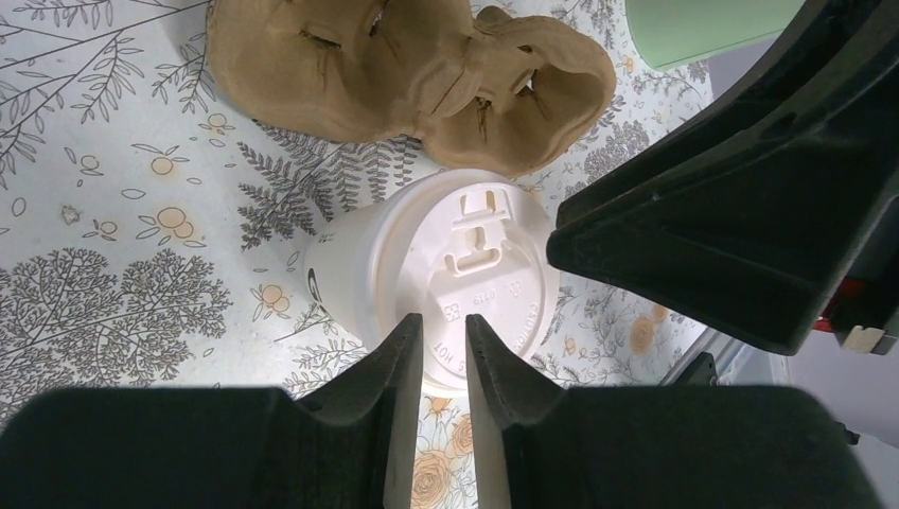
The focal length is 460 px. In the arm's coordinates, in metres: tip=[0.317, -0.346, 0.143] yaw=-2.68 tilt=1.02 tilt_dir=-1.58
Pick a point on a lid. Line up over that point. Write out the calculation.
Lid: pixel (476, 270)
Going straight down, the gripper lands at: (326, 293)
Offset right in the image ≈ 0.023 m
Offset up in the image ≈ 0.014 m
Image right, in the arm's axes = (cos(yaw), sin(yaw)) = (cos(-2.68), sin(-2.68)) = (-0.895, -0.445)
Image up, in the arm's axes = (-sin(yaw), cos(yaw)) = (0.445, -0.895)
Move = offset right · image right + offset up · image up = 0.023 · (-0.895, -0.445) + 0.014 · (0.445, -0.895) = (-0.014, -0.023) m
New position = tip + move = (0.317, -0.346) + (-0.014, -0.023) = (0.303, -0.369) m
Distance to move = √((-0.014)² + (-0.023)²) = 0.027 m
Lined up already (within 0.02 m)? 0.027 ≥ 0.02, so no
